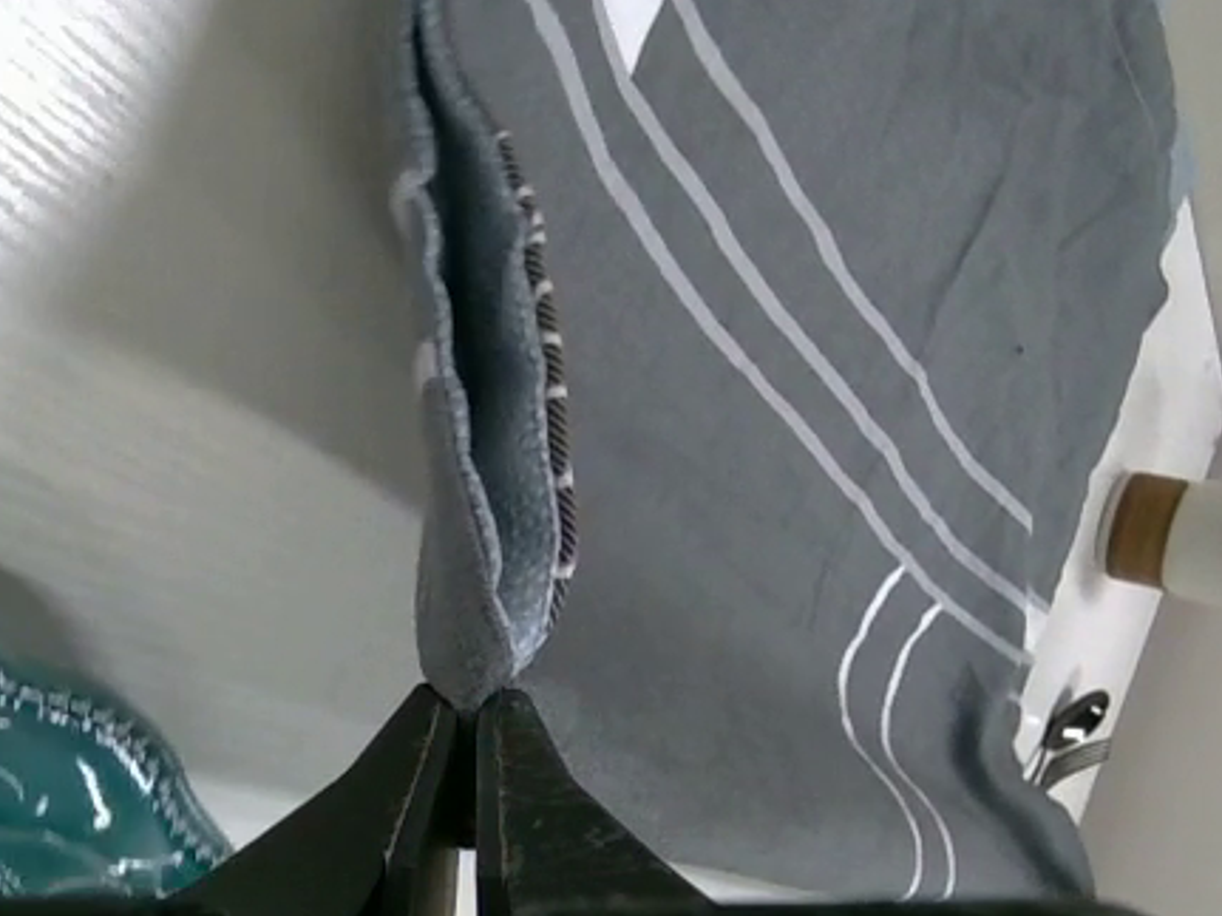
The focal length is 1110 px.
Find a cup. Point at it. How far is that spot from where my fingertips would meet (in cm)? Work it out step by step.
Where the fingertips would meet: at (466, 707), depth ≈ 14.9 cm
Cup: at (1192, 540), depth ≈ 62.6 cm
Ahead = object depth − fingertip depth = 62.6 − 14.9 = 47.7 cm
Right of the fingertips ≈ 39.5 cm
Down from the fingertips ≈ -4.2 cm
Straight-line distance = √(ahead² + right² + down²) = √(47.7² + 39.5² + (-4.2)²) = 62.1 cm
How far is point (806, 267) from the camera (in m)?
0.32
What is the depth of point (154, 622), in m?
0.20
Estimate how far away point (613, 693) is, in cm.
29.9
